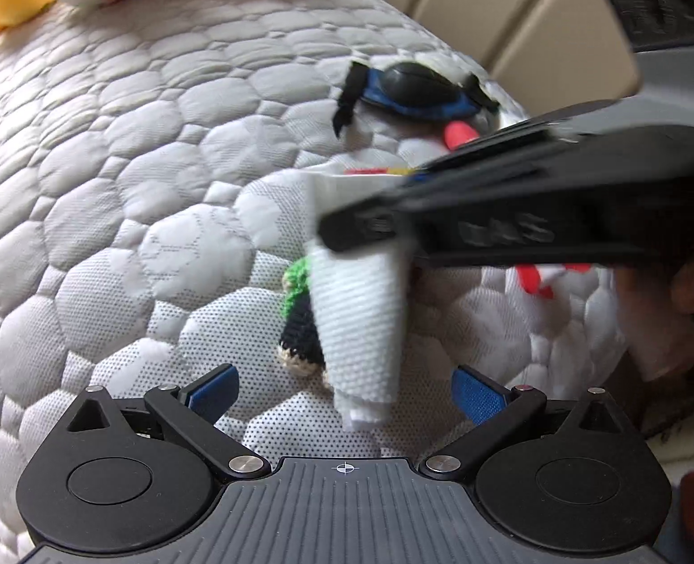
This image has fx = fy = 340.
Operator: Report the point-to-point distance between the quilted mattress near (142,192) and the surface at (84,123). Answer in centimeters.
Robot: The 3D distance between the quilted mattress near (142,192) and the surface at (84,123) comes to 12.8 cm.
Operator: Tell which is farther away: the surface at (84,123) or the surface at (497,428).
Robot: From the camera's viewpoint, the farther of the surface at (84,123) and the surface at (497,428) is the surface at (84,123).
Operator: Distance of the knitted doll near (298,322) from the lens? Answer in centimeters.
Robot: Looking through the camera, the knitted doll near (298,322) is about 16.5 cm away.
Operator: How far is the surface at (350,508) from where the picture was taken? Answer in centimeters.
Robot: The distance from the camera to the surface at (350,508) comes out to 4.8 cm.
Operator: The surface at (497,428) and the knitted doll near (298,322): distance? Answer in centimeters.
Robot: The distance separating the surface at (497,428) and the knitted doll near (298,322) is roughly 11.3 cm.
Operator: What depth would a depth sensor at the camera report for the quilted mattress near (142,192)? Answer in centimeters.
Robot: From the lens, the quilted mattress near (142,192) is about 20.1 cm away.
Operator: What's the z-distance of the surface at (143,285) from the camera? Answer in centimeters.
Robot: Looking through the camera, the surface at (143,285) is about 17.8 cm away.
